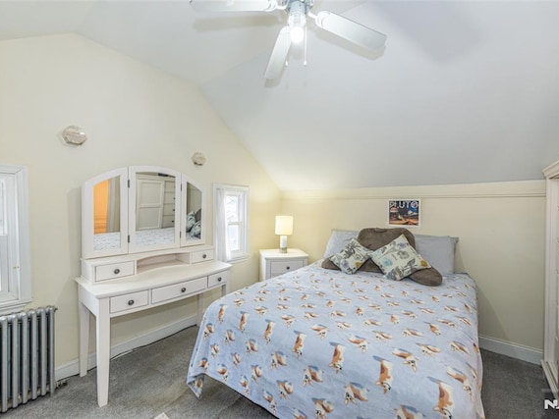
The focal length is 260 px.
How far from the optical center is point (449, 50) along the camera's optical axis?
171cm

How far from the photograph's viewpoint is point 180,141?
278cm

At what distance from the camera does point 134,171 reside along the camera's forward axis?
232 cm

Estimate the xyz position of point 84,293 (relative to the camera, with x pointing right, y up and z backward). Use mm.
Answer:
(-1461, -637, -2029)

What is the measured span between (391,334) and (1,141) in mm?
2693

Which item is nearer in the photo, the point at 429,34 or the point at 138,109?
the point at 429,34

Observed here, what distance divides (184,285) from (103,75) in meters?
1.86

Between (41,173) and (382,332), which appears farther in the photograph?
(41,173)

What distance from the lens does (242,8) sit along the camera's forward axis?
132cm

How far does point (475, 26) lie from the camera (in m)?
1.55

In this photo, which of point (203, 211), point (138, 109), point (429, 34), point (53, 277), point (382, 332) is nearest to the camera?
point (382, 332)

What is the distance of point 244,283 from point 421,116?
112 inches

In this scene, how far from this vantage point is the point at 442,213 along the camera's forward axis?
2.78 meters

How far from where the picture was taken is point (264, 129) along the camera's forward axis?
3.04m

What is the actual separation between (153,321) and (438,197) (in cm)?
326

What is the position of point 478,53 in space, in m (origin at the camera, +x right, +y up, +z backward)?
(1.32, 1.03, -1.67)

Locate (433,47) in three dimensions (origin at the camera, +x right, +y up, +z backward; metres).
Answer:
(1.05, 1.10, -1.74)

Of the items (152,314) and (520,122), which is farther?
(152,314)

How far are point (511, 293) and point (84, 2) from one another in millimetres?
4072

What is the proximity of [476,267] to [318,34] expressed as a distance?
264 centimetres

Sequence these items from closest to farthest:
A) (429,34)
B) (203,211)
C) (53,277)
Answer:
(429,34) → (53,277) → (203,211)

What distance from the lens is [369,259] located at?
2.66 meters

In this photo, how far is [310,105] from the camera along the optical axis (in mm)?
2525
